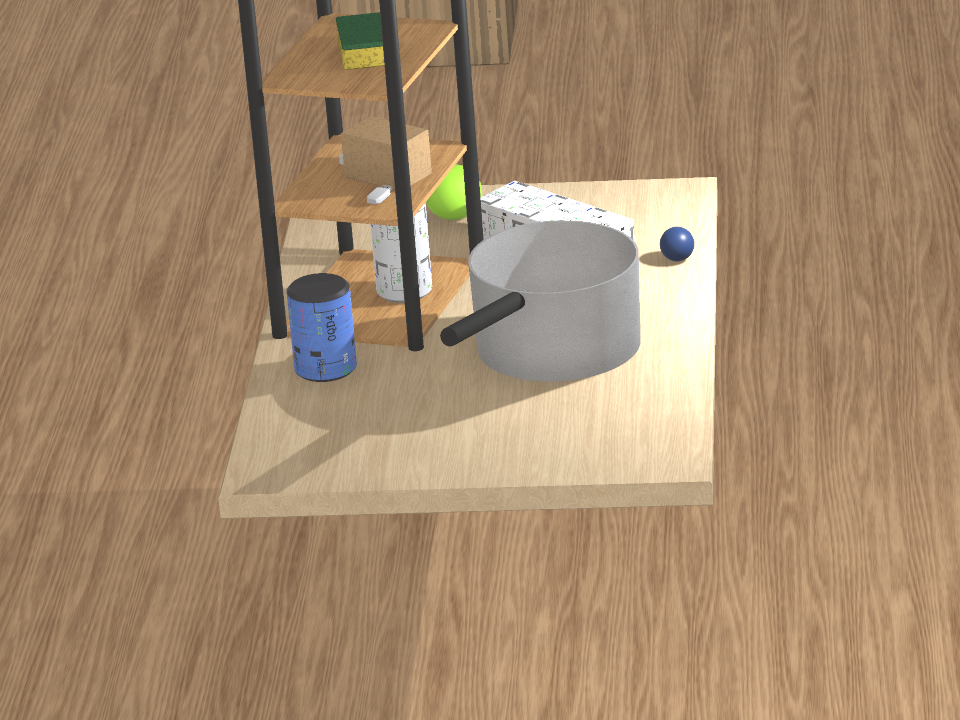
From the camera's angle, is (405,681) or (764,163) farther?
(764,163)

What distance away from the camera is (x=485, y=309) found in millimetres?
4269

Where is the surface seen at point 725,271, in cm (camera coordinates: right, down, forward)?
(42.0, -15.1, 645.0)

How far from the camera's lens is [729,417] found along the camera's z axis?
5975 mm

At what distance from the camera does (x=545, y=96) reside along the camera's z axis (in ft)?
23.581

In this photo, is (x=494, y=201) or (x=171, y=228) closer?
(x=494, y=201)

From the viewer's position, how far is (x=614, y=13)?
7544 mm

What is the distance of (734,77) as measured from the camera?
283.81 inches

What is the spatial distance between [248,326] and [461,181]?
166.9 centimetres

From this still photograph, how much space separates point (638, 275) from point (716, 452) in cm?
149.4

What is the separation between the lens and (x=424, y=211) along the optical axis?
454.6 centimetres

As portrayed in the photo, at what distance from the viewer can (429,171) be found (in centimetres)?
452.3

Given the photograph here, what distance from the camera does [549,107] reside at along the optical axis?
7.139 meters

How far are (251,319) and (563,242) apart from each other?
6.416 feet

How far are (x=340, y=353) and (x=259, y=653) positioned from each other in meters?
1.116

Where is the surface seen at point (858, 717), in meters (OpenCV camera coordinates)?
(0.519, 0.490, 5.168)

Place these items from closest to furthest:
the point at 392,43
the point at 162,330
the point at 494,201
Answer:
1. the point at 392,43
2. the point at 494,201
3. the point at 162,330
